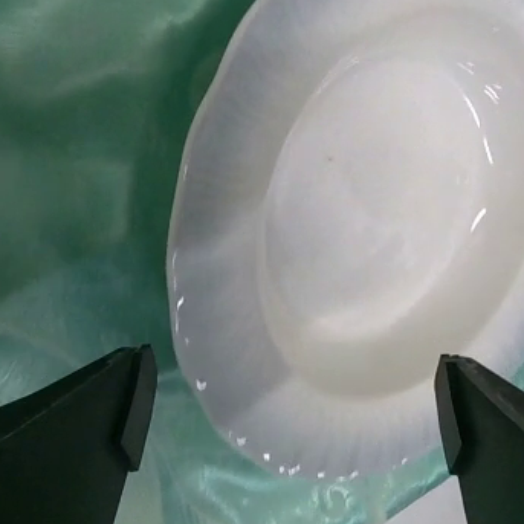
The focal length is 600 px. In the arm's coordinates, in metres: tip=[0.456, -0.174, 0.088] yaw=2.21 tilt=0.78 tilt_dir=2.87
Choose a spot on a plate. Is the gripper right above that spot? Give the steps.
Plate: at (396, 167)
Where the gripper would land: (222, 315)
Error right in the image ≈ 0.091 m
Error up in the image ≈ 0.027 m
Image right, in the arm's axes = (cos(yaw), sin(yaw)) = (cos(2.21), sin(2.21)) = (-0.597, 0.803)
Image up, in the arm's axes = (-sin(yaw), cos(yaw)) = (-0.803, -0.597)
Move = error right × image right + error up × image up = 0.091 × (-0.597, 0.803) + 0.027 × (-0.803, -0.597) = (-0.076, 0.057) m
Target = tip + move = (0.456, -0.174) + (-0.076, 0.057) = (0.380, -0.117) m
Distance to move = √((-0.076)² + 0.057²) = 0.095 m
Lined up (within 0.02 m)? 0.095 ≥ 0.02, so no
